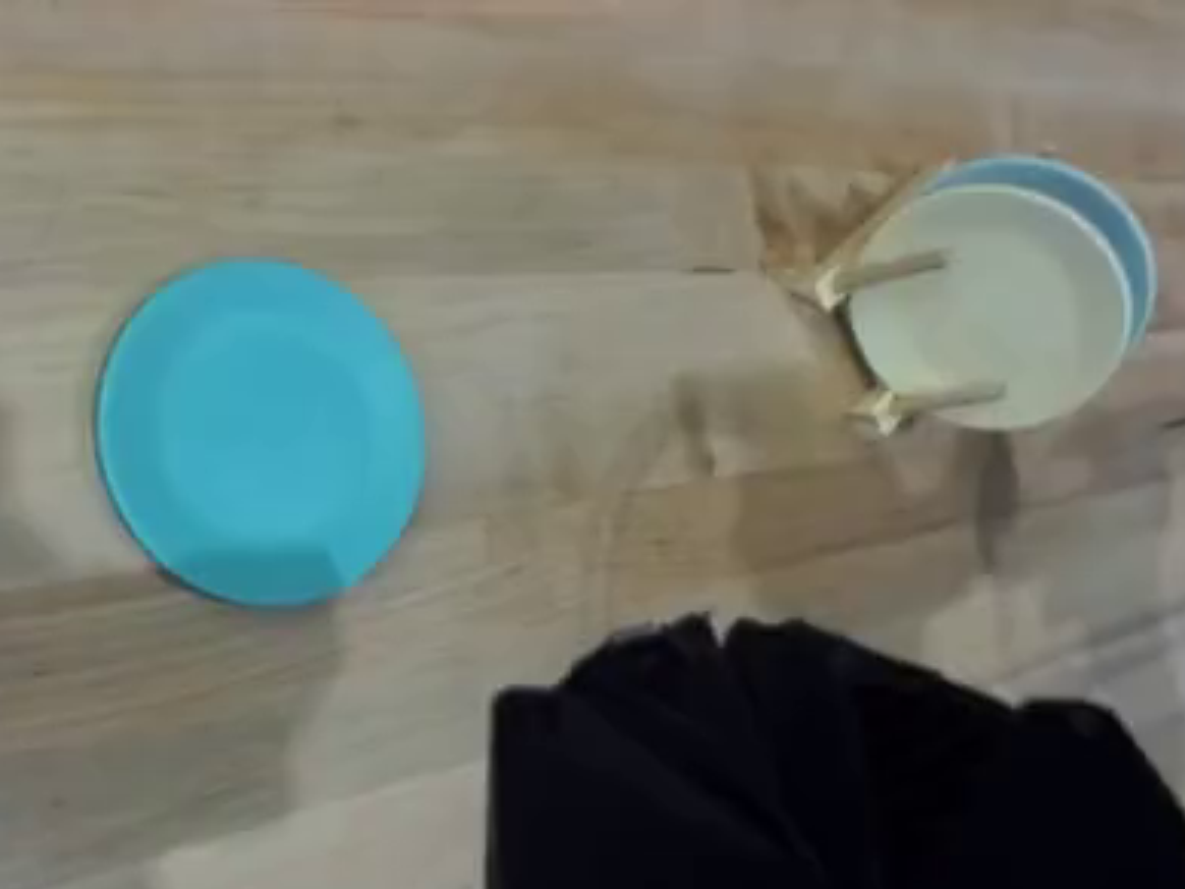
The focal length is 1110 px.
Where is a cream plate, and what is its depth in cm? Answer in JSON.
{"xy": [997, 291], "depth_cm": 47.3}
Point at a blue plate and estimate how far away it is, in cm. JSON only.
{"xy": [1110, 227], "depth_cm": 45.2}
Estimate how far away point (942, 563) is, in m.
0.57
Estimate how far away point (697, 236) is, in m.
0.48
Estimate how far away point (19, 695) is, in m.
0.33
